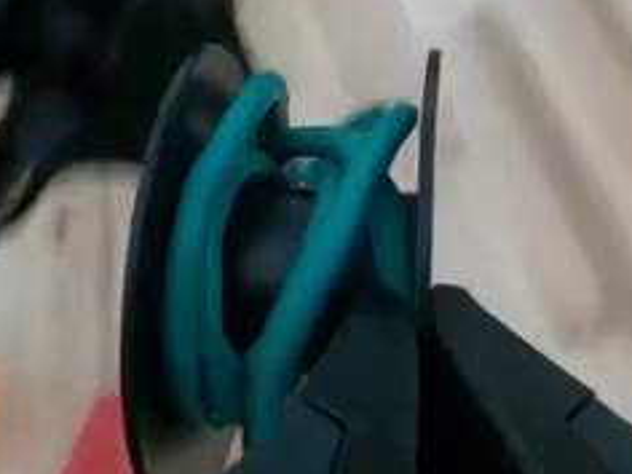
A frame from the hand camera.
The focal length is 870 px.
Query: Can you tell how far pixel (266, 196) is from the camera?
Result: The camera sees pixel (266, 196) at a depth of 12.7 centimetres.
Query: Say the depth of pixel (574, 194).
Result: The z-distance from the camera to pixel (574, 194) is 35.0 centimetres.
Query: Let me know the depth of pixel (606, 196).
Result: Looking through the camera, pixel (606, 196) is about 34.3 centimetres away.
